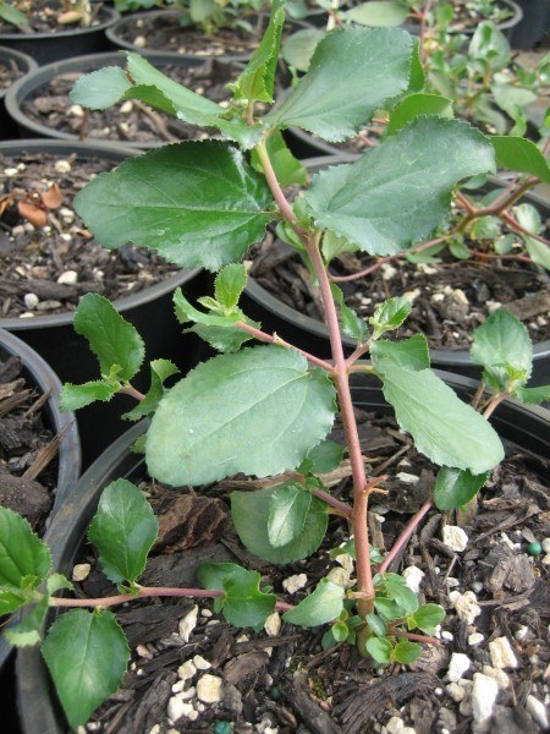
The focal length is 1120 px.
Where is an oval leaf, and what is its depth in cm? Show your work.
Position in the image: (177, 204)
Edges: (75, 204), (270, 204)
Size in pixels = 270 - 75 = 195 px
Physical size ≈ 5.3 cm
Depth = focal length · physical size / size in pixels = 1120 · 5.3 / 195 = 30.4 cm
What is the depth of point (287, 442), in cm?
27.8
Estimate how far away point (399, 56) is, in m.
0.300
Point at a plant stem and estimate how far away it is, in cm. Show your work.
Position in the image: (340, 388)
Edges: (263, 146), (369, 608)
Size in pixels = √((369 - 263)² + (608 - 146)²) = 474 px
Physical size ≈ 12.8 cm
Depth = focal length · physical size / size in pixels = 1120 · 12.8 / 474 = 30.2 cm
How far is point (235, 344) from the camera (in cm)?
30.3
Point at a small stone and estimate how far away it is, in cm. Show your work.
Position in the image: (483, 697)
Edges: (480, 723), (485, 675)
Size in pixels = √((485 - 480)² + (723 - 675)²) = 48 px
Physical size ≈ 1.3 cm
Depth = focal length · physical size / size in pixels = 1120 · 1.3 / 48 = 30.3 cm
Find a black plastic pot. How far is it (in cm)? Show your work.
Position in the image: (170, 22)
Edges: (106, 32), (304, 27)
Size in pixels = √((304 - 106)² + (32 - 27)²) = 198 px
Physical size ≈ 14.8 cm
Depth = focal length · physical size / size in pixels = 1120 · 14.8 / 198 = 83.7 cm
